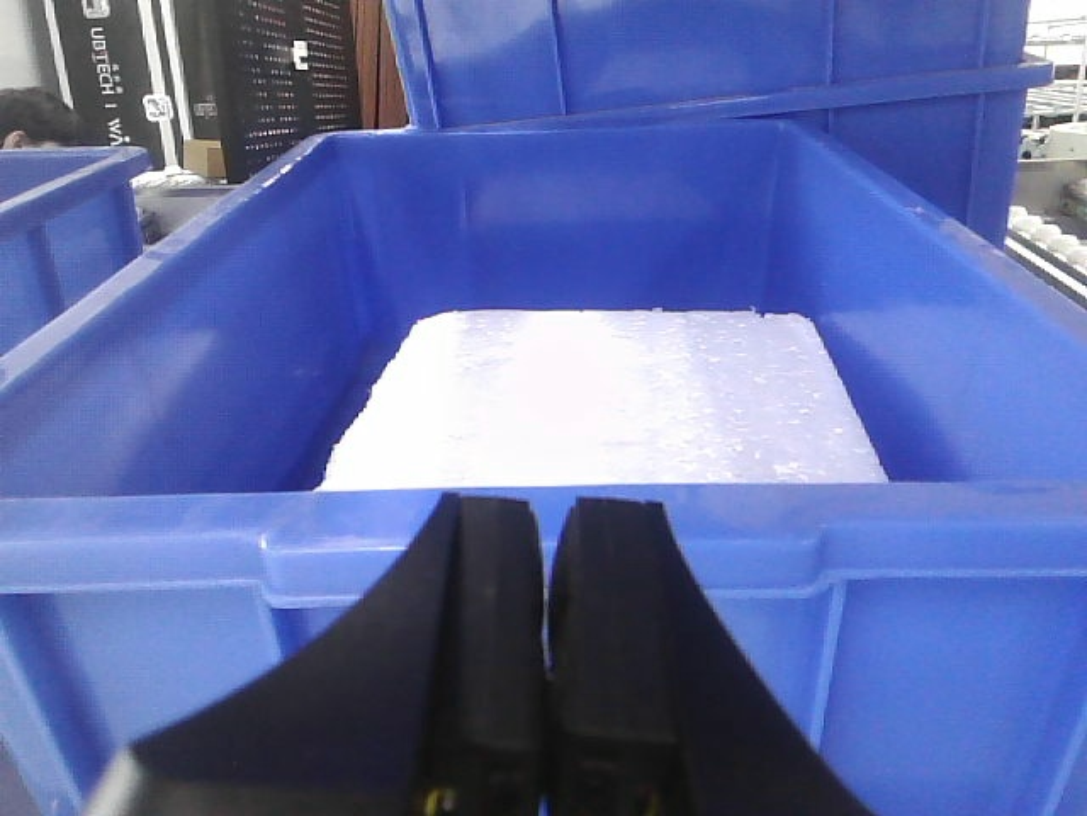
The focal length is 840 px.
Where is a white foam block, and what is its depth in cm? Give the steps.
Position in the image: (493, 398)
Edges: (371, 401), (847, 394)
Span in the image = √((847 - 371)² + (401 - 394)²) = 476 px
Actual span ≈ 23.6 cm
Depth = focal length × actual span / span in the image = 840 × 23.6 / 476 = 41.6 cm
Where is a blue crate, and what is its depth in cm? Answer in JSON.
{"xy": [907, 611], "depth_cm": 19.8}
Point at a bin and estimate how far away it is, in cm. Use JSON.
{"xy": [919, 84], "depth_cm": 57.5}
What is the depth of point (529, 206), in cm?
61.6
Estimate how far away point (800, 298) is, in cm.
52.6
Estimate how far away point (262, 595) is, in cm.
18.7
